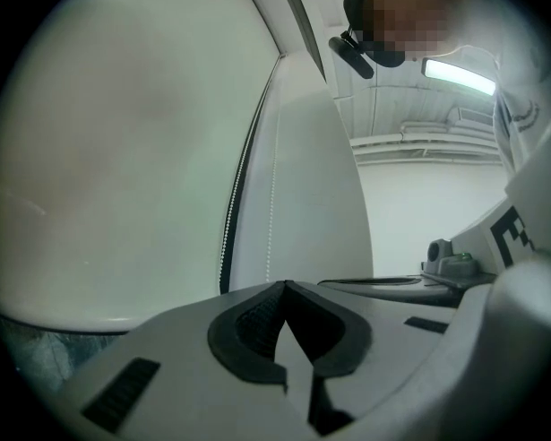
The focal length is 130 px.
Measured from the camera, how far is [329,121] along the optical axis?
24.2 cm

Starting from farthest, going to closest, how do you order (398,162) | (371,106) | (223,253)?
1. (398,162)
2. (371,106)
3. (223,253)

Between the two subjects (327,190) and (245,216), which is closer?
(327,190)

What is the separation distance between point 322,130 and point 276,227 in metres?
0.22

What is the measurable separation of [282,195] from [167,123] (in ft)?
0.68

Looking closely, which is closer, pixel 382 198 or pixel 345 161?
pixel 345 161

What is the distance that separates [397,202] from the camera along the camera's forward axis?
129.9 cm

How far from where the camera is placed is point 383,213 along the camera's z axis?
4.403ft

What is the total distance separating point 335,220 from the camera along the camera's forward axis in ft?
0.61

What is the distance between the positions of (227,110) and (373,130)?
2041 mm

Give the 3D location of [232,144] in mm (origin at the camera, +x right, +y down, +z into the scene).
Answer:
(-87, -151, 244)

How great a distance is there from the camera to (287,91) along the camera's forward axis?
35.6 cm

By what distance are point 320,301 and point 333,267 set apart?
0.355 feet

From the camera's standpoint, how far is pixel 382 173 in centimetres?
146.9

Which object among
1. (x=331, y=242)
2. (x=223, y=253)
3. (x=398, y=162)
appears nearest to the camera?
(x=331, y=242)

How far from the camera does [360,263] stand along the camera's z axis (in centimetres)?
15.3

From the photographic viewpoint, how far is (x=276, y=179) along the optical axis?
25.6 cm

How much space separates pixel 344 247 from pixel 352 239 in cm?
1.6

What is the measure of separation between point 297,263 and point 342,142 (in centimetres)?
23.2

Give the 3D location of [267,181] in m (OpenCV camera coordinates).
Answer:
(-0.016, -0.079, 0.265)

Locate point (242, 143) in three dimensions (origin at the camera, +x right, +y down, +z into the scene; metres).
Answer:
(-0.075, -0.170, 0.273)

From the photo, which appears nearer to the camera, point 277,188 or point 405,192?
point 277,188

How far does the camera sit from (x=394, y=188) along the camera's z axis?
4.429 feet
